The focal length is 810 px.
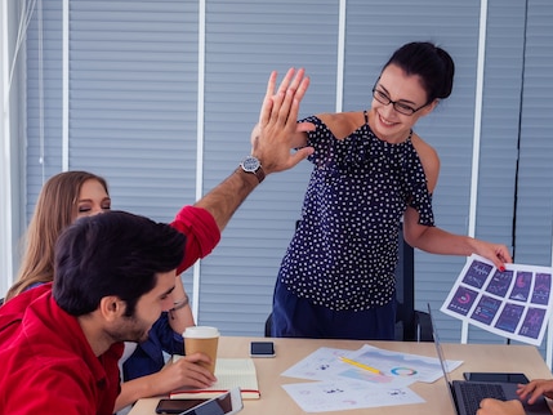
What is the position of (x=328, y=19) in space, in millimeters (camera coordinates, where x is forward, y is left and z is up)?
(3807, -243, 883)

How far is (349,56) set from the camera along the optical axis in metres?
3.82

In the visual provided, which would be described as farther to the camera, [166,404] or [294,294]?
[294,294]

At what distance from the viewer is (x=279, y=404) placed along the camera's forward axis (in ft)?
5.83

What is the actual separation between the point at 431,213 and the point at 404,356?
1.74 feet

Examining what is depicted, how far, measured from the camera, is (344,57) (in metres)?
3.82

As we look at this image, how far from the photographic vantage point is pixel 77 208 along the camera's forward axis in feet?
7.19

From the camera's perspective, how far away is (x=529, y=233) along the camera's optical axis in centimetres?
383

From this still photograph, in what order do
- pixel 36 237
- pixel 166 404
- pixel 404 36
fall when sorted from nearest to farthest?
1. pixel 166 404
2. pixel 36 237
3. pixel 404 36

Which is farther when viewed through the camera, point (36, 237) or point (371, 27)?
point (371, 27)

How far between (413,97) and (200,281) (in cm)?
204

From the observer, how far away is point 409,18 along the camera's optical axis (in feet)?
12.4

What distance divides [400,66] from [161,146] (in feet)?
6.39

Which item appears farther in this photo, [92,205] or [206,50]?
[206,50]

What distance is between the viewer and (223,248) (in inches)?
155

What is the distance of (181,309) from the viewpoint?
2.48m

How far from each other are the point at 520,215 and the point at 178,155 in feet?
5.48

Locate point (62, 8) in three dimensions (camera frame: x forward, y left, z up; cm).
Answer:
(388, 102, 95)

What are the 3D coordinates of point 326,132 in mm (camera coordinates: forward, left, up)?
(2272, -142, 212)

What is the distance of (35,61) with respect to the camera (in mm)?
3918

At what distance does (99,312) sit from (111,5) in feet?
9.32

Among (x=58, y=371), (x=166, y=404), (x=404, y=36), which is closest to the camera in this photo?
(x=58, y=371)

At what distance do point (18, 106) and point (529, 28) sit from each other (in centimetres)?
245
